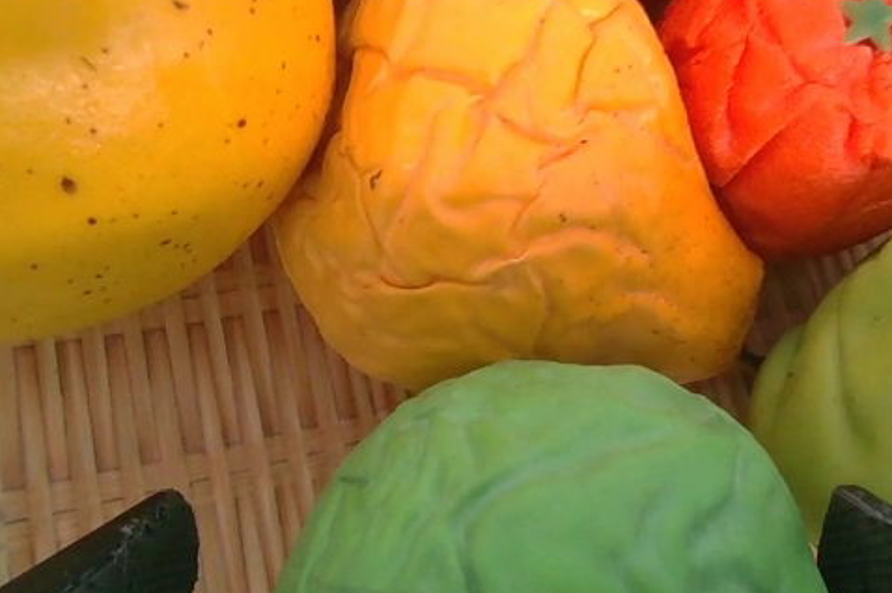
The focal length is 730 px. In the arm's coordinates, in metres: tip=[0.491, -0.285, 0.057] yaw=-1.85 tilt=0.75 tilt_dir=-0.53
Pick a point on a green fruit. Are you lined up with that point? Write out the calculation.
Green fruit: at (547, 573)
Spot straight below the gripper: (508, 529)
Gap right in the picture ≈ -0.004 m
Gap up in the picture ≈ -0.001 m
Picture right, in the arm's axes = (cos(yaw), sin(yaw)) = (cos(-1.85), sin(-1.85)) = (-0.276, -0.961)
Picture up, in the arm's axes = (-sin(yaw), cos(yaw)) = (0.961, -0.276)
Move = gap right × picture right + gap up × picture up = -0.004 × (-0.276, -0.961) + (-0.001) × (0.961, -0.276) = (0.000, 0.004) m
Target = tip + move = (0.491, -0.285) + (0.000, 0.004) = (0.491, -0.281) m
Distance to move = √(0.000² + 0.004²) = 0.004 m
Lined up (within 0.02 m)? 0.004 < 0.02, so yes
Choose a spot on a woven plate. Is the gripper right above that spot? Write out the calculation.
Woven plate: at (127, 405)
Spot straight below the gripper: (508, 529)
Gap right in the picture ≈ -0.057 m
Gap up in the picture ≈ 0.018 m
Picture right, in the arm's axes = (cos(yaw), sin(yaw)) = (cos(-1.85), sin(-1.85)) = (-0.276, -0.961)
Picture up, in the arm's axes = (-sin(yaw), cos(yaw)) = (0.961, -0.276)
Move = gap right × picture right + gap up × picture up = -0.057 × (-0.276, -0.961) + 0.018 × (0.961, -0.276) = (0.033, 0.050) m
Target = tip + move = (0.491, -0.285) + (0.033, 0.050) = (0.524, -0.235) m
Distance to move = √(0.033² + 0.050²) = 0.060 m
Lined up (within 0.02 m)? 0.060 ≥ 0.02, so no
